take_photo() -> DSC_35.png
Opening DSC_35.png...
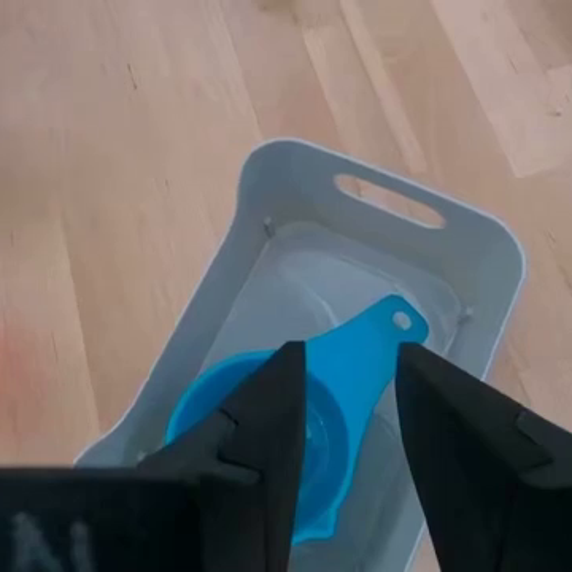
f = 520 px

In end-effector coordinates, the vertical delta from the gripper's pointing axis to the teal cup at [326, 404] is 7.8cm down.
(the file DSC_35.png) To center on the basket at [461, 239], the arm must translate right.
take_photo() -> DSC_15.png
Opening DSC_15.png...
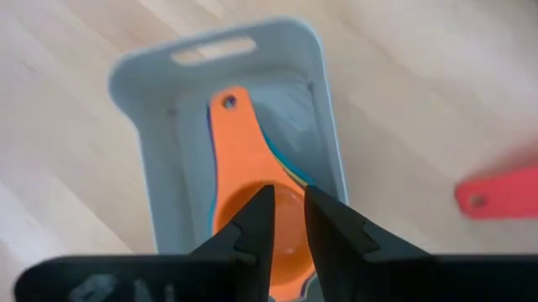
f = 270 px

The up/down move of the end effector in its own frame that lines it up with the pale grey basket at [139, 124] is 0.5cm up.
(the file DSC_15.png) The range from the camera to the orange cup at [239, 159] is 17.8cm.
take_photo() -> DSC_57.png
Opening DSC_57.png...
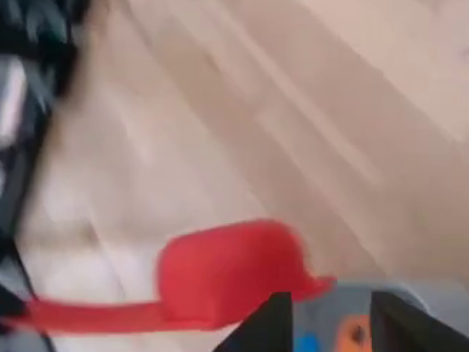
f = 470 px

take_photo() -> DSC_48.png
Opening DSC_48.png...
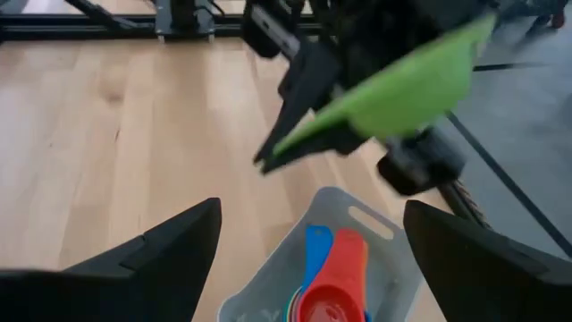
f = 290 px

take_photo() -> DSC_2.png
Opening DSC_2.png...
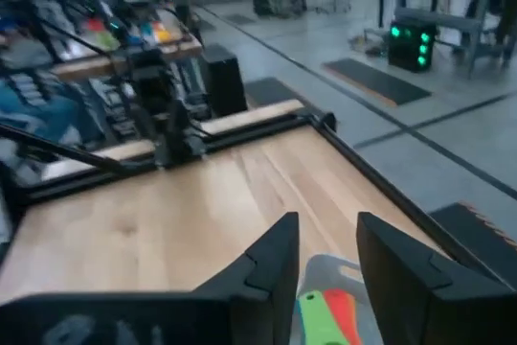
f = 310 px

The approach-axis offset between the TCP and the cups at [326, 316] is 18.4cm.
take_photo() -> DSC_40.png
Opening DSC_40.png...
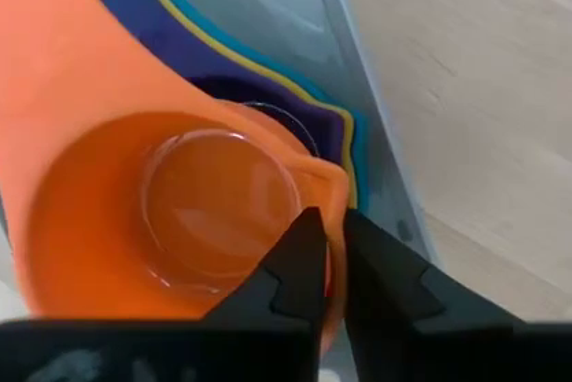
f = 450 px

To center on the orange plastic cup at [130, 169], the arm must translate left.
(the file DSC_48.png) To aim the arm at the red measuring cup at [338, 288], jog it 4.2cm to the right and 15.7cm down.
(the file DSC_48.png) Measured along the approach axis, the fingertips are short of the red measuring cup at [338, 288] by 12.3cm.
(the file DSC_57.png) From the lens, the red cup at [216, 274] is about 17.9cm away.
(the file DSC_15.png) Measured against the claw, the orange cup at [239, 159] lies left.
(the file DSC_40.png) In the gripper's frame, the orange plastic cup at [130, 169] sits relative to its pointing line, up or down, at 0.7cm up.
